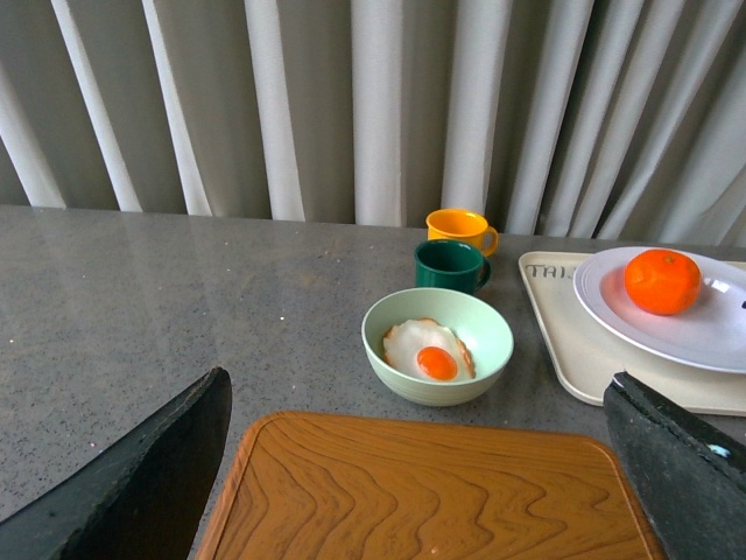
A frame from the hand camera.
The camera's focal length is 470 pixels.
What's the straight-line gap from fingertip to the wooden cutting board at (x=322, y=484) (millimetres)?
Around 261 mm
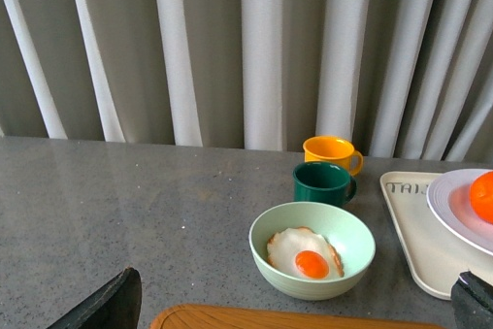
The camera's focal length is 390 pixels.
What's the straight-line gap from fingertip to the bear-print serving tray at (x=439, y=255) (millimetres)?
Around 430 mm
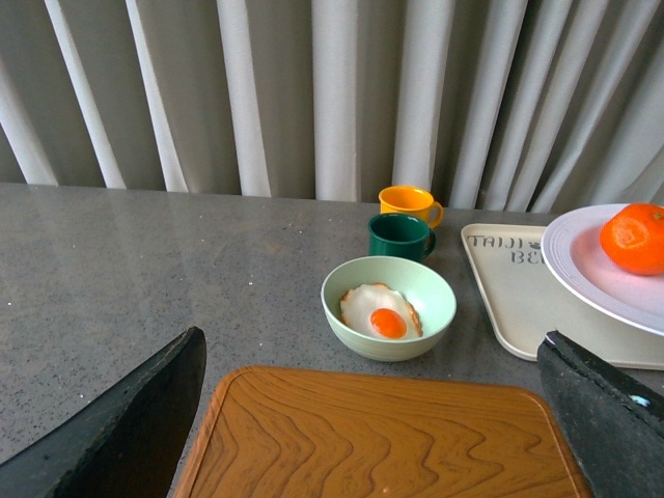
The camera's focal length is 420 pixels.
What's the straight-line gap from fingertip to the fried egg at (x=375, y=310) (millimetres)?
Around 336 mm
